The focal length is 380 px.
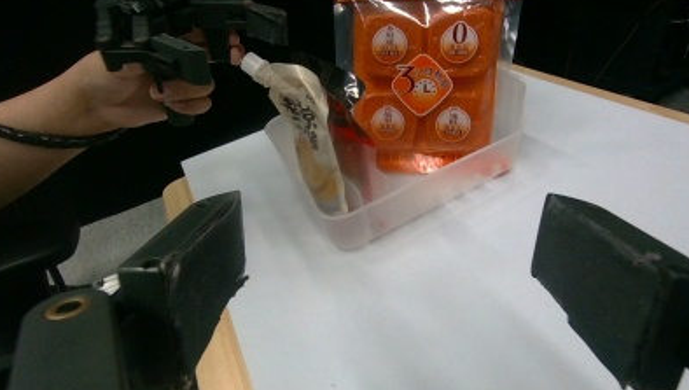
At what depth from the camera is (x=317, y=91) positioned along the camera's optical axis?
0.291 m

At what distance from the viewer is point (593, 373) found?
230mm

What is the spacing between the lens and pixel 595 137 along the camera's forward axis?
0.410 metres

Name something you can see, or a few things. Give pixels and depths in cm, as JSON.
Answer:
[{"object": "pouch", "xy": [313, 137], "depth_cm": 31.0}, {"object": "tub", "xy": [436, 186], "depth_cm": 34.7}]

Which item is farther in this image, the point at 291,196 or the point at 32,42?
the point at 32,42

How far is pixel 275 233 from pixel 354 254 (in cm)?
9.3

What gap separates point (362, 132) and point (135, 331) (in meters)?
0.258

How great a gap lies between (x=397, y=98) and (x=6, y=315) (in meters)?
0.469

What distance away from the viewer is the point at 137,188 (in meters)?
1.432

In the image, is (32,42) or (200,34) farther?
(32,42)

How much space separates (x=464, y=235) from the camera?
34.0 cm

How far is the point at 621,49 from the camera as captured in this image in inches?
51.11

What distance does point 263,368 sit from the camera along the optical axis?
280 mm

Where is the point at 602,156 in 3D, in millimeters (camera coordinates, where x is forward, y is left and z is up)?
(383, -264, 39)

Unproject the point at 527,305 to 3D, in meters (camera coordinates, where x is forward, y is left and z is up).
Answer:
(0.275, -0.134, -0.081)

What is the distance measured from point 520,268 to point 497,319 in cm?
5.2

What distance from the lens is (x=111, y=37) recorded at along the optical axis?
243 millimetres

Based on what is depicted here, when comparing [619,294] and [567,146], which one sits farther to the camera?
[567,146]
